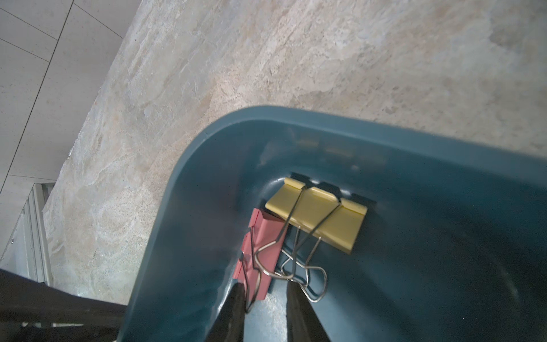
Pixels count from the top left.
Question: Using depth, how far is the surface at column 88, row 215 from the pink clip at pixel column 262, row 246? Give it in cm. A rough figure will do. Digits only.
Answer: 31

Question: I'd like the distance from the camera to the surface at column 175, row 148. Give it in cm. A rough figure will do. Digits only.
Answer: 20

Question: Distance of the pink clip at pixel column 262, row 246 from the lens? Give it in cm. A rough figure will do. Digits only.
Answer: 12

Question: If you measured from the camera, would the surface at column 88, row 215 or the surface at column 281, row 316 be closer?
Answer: surface at column 281, row 316

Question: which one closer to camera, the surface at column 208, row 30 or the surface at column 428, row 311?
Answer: surface at column 428, row 311

